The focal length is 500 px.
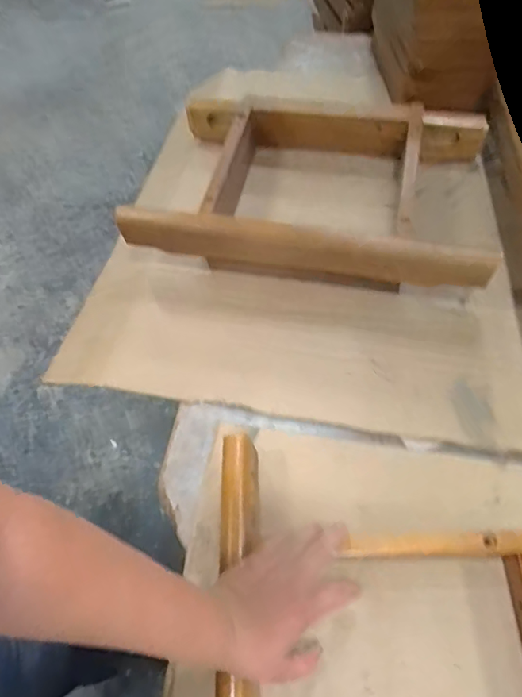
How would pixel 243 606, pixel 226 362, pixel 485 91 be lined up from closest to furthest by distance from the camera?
pixel 243 606
pixel 226 362
pixel 485 91

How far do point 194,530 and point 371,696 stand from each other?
0.238 m

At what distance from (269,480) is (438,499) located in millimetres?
191

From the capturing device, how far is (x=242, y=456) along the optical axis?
53.1 cm

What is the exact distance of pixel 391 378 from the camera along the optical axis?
63.9 centimetres

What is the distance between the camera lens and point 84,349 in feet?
2.381

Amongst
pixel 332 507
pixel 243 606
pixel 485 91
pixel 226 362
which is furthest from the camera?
pixel 485 91

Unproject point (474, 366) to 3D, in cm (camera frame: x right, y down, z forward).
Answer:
(26.9, 2.3, 63.4)

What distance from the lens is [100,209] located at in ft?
5.817

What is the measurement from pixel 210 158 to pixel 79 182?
1.206 metres

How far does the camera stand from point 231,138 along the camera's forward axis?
0.773m

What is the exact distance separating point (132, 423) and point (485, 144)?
1025 millimetres

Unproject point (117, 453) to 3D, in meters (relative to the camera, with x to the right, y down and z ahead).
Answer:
(-0.374, 0.273, 1.303)

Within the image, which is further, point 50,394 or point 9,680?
point 50,394

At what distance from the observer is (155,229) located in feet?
2.203

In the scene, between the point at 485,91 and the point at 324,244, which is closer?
the point at 324,244

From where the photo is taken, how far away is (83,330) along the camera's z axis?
2.488 feet

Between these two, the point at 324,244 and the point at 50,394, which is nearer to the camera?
the point at 324,244

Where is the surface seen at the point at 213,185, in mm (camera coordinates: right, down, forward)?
(-69, -235, 722)

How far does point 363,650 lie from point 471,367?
347 millimetres

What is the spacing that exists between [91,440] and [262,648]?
1025mm

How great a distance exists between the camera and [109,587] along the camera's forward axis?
313 mm

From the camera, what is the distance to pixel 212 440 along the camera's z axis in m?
0.614
